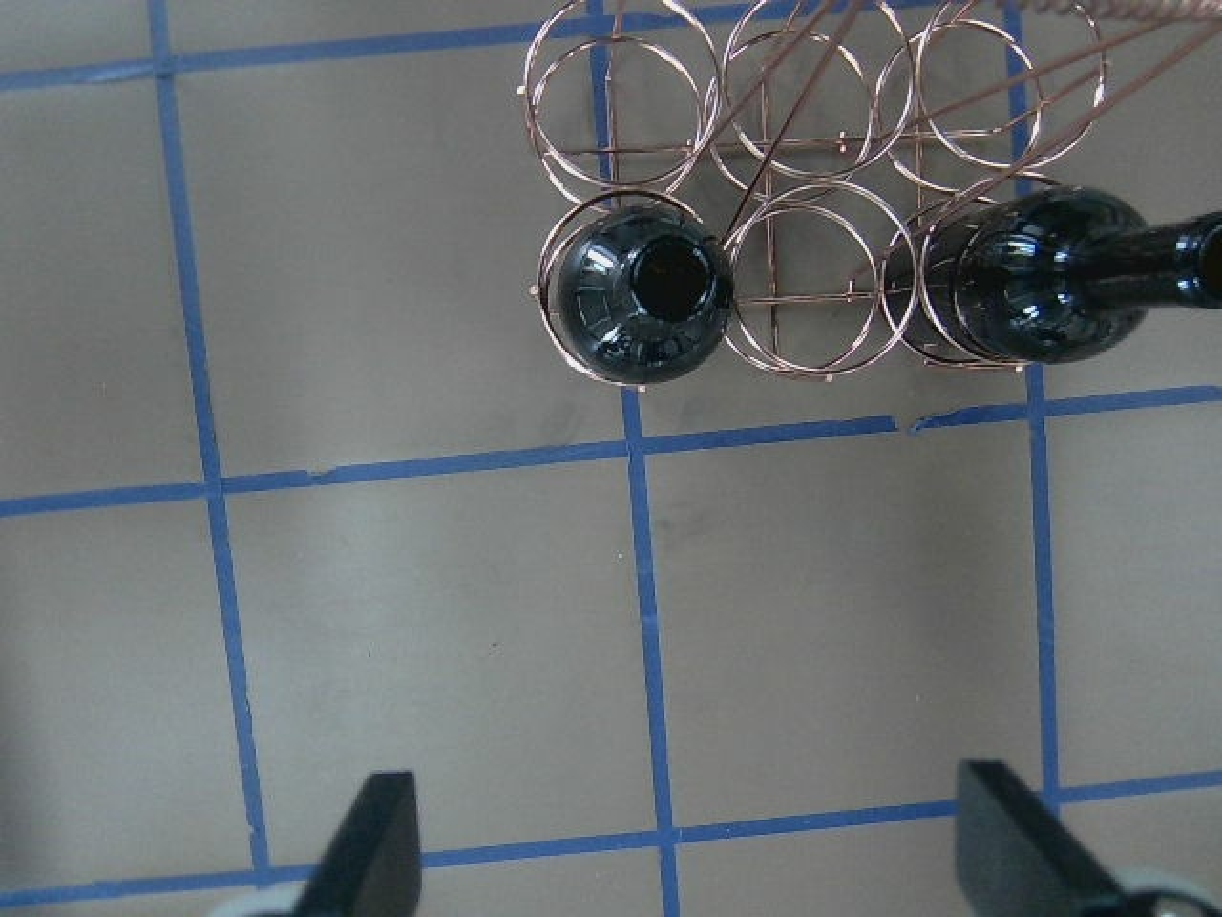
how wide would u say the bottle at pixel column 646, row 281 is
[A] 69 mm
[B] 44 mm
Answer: A
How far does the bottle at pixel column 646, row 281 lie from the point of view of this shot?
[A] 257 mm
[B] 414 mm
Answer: A
